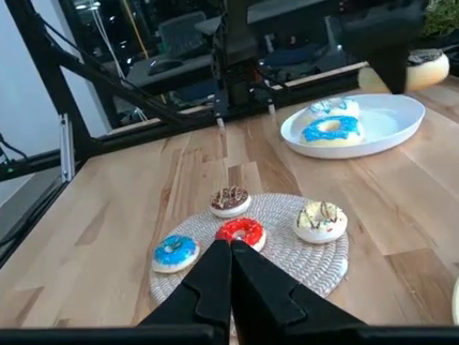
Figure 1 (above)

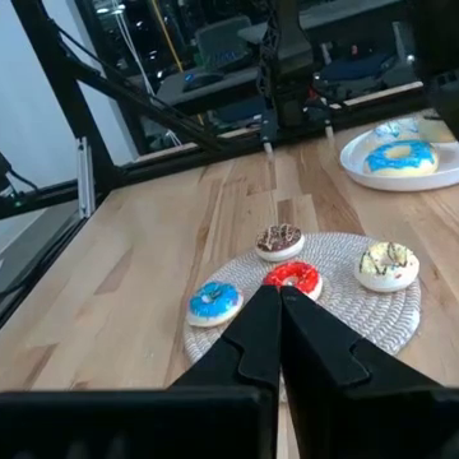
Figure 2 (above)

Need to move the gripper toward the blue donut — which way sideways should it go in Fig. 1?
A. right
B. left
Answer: A
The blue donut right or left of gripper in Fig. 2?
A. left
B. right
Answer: B
